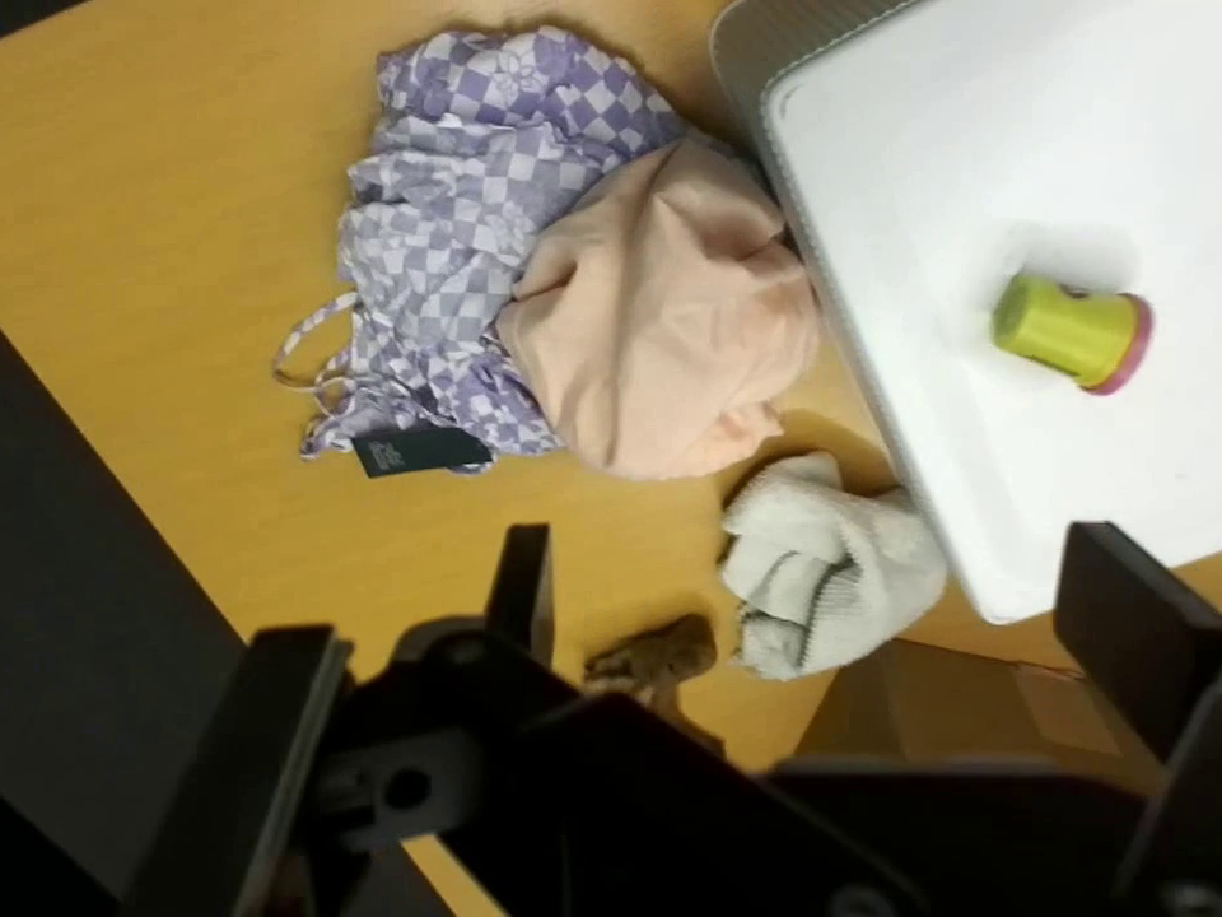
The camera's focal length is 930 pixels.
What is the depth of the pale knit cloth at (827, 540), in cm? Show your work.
Actual size ≈ 15.8 cm
Edges: (809, 454), (853, 661)
Size in the image = sqrt((853 - 809)^2 + (661 - 454)^2) = 212 px
Depth = focal length * actual size / size in the image = 930 * 15.8 / 212 = 69.3 cm
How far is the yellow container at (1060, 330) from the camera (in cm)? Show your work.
Actual size ≈ 6.9 cm
Edges: (1004, 291), (1141, 358)
Size in the image = sqrt((1141 - 1004)^2 + (358 - 291)^2) = 153 px
Depth = focal length * actual size / size in the image = 930 * 6.9 / 153 = 41.9 cm
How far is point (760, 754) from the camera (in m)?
0.873
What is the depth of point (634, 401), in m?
0.511
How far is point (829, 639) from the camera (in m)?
0.690
